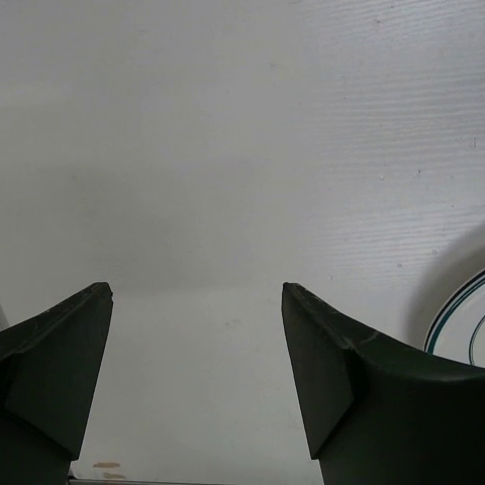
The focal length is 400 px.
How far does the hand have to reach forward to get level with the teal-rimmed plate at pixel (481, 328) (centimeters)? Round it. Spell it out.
Six centimetres.
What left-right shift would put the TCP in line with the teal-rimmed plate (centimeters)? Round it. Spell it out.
Right twenty-one centimetres.
